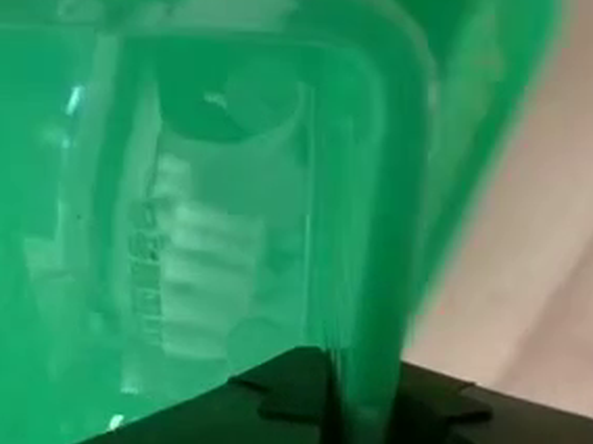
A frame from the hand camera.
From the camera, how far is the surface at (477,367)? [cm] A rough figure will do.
18
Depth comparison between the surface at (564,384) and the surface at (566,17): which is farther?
surface at (564,384)
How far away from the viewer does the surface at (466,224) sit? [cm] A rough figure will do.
16
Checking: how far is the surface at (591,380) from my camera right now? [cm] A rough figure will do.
17
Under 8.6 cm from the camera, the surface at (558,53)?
Nope.
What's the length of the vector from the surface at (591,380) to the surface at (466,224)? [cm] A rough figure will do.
5
